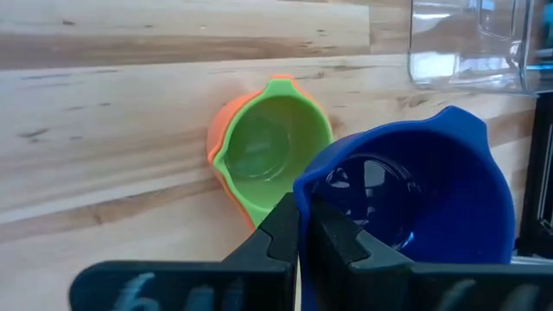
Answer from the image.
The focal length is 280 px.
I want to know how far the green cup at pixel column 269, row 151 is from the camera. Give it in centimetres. 23.2 centimetres
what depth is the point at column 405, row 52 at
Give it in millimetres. 292 millimetres
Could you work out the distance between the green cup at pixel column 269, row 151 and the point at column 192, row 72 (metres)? 0.084 metres
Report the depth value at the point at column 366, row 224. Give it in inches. 5.3 inches
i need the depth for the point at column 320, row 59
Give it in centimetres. 24.8 centimetres
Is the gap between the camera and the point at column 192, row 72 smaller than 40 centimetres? yes
